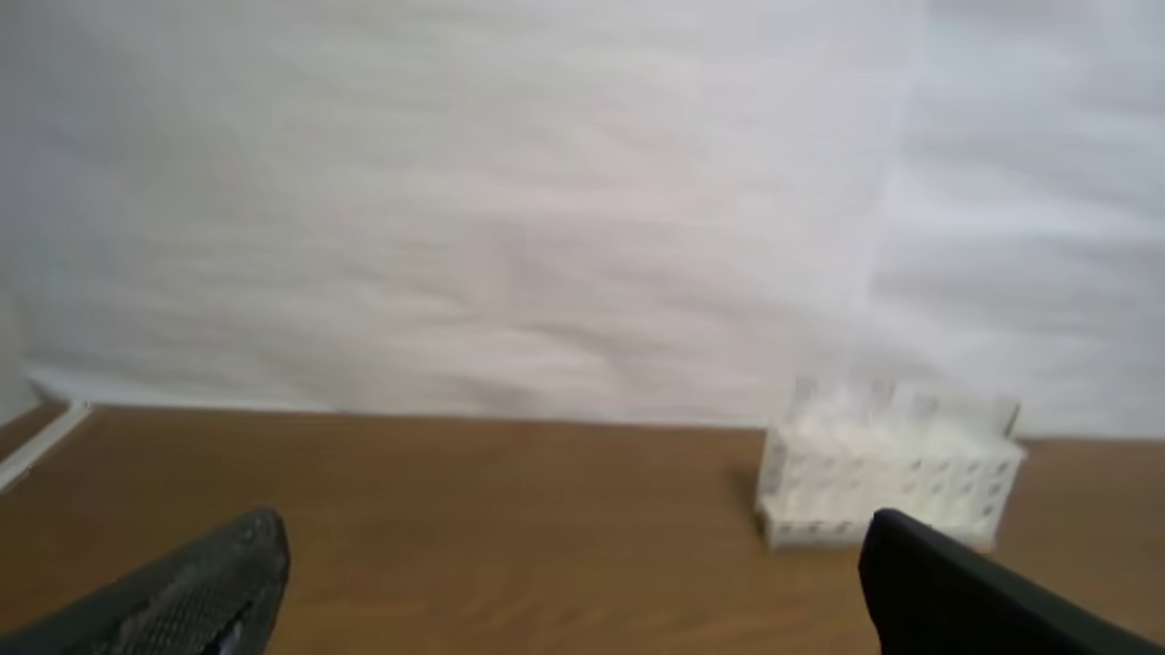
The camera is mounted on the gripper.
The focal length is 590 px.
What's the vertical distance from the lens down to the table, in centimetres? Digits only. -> 32.1
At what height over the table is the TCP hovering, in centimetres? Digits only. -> 25.4
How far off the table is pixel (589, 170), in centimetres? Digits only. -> 26.8
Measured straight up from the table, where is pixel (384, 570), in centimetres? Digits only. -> 0.0
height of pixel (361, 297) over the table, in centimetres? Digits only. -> 13.6
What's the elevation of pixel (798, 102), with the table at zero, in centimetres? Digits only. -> 33.4
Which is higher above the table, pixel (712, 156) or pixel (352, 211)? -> pixel (712, 156)
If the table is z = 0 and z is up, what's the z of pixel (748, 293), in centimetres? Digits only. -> 15.3
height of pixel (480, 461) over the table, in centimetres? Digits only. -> 0.0
